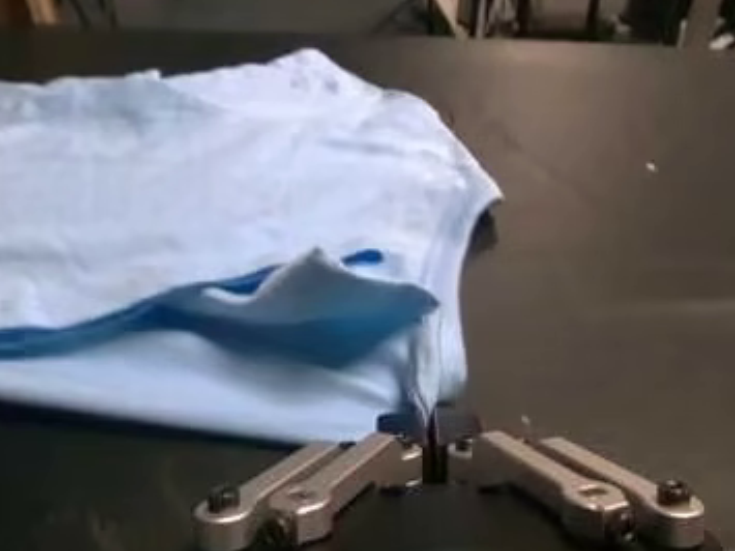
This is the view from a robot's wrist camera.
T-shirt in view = Yes.
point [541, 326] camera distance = 277 millimetres.
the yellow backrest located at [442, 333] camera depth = Not in this picture.
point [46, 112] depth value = 445 millimetres.
